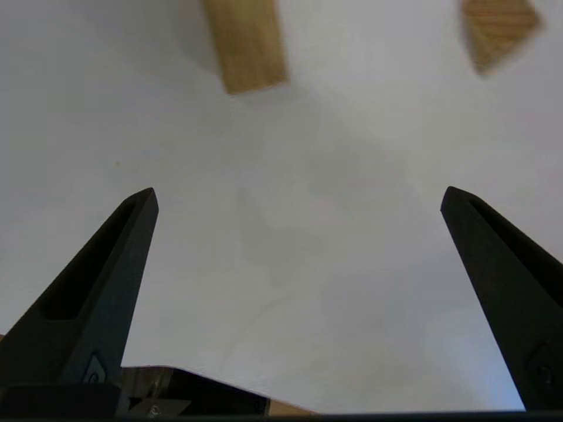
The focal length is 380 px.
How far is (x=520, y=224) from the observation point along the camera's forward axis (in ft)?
1.012

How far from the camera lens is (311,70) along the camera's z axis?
20.2 cm

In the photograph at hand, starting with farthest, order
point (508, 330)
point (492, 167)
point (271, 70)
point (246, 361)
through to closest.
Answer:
point (246, 361), point (492, 167), point (271, 70), point (508, 330)

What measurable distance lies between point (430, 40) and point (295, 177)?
107 mm

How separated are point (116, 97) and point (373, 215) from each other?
0.180 meters

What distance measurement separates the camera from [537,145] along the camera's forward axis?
264 millimetres

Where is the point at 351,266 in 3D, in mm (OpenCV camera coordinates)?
(55, 44, 296)

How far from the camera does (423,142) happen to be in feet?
0.798

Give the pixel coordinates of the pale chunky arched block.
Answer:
[246, 44]

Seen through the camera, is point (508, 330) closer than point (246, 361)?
Yes

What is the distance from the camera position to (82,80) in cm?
18.2

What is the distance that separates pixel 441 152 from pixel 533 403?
0.195 meters

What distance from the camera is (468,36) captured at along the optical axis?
21.0 centimetres

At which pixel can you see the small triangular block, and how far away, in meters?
(497, 29), 0.194 meters

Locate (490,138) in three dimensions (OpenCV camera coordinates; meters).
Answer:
(0.139, -0.049, 0.252)

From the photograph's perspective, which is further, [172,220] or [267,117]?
[172,220]

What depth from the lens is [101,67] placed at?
0.181 metres

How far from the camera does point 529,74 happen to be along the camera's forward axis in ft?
0.758

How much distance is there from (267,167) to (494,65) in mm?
143
